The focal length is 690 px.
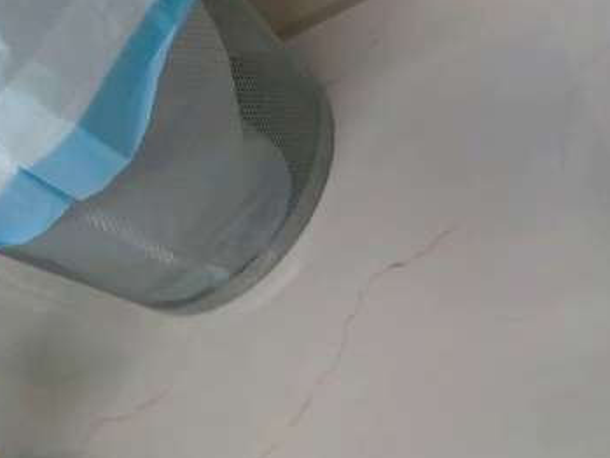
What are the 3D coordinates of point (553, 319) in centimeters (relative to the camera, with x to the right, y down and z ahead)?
(12.1, 4.4, 32.7)

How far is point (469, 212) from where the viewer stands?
15.10 inches

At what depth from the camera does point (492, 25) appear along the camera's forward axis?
1.430ft

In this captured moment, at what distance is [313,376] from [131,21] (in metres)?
0.215

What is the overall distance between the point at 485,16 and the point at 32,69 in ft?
0.942

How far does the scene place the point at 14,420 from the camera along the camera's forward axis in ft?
1.832

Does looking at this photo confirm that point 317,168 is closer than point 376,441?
No

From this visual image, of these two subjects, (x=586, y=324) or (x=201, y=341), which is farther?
(x=201, y=341)

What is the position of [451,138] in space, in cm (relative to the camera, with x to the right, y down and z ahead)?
(8.9, -5.4, 41.5)

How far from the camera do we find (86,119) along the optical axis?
28.5 centimetres

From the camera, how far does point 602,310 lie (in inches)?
12.37

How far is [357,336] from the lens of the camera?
0.392 m

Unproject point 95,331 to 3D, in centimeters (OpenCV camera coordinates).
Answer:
(-16.5, 8.1, 54.5)

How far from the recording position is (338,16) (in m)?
0.535

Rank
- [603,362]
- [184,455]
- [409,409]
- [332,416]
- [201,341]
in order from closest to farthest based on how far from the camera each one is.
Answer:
[603,362]
[409,409]
[332,416]
[184,455]
[201,341]

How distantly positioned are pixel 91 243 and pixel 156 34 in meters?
0.138

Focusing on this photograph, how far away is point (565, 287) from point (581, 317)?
18 millimetres

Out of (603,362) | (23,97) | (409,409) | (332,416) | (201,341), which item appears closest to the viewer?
(23,97)

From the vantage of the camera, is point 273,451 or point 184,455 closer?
point 273,451

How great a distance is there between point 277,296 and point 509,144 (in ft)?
0.562

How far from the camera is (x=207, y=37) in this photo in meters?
0.379

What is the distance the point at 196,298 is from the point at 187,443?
9.4 cm

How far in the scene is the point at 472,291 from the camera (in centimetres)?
36.0
